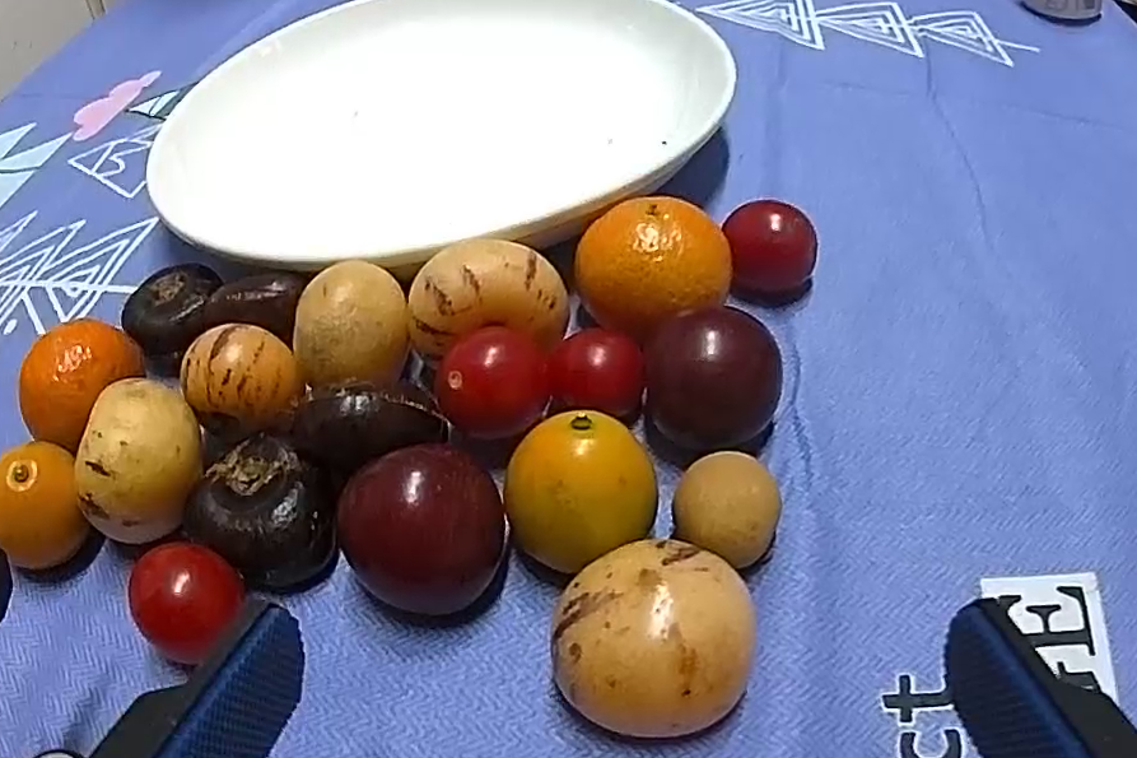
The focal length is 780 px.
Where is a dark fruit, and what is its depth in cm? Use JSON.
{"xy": [416, 520], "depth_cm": 16.8}
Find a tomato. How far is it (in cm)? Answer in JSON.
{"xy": [183, 589], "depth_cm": 15.9}
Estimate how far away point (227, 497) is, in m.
0.186
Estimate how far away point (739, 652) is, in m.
0.151
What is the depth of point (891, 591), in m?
0.185
